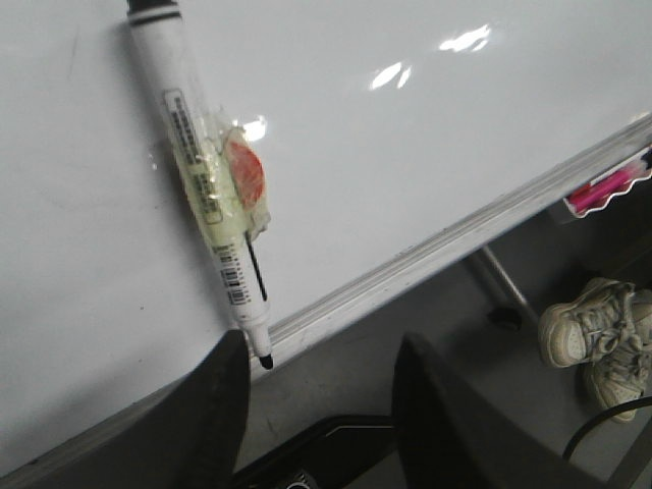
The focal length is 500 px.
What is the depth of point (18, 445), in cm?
17.5
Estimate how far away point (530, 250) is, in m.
1.369
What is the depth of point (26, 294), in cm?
16.5
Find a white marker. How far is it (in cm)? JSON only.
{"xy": [155, 19], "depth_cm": 15.6}
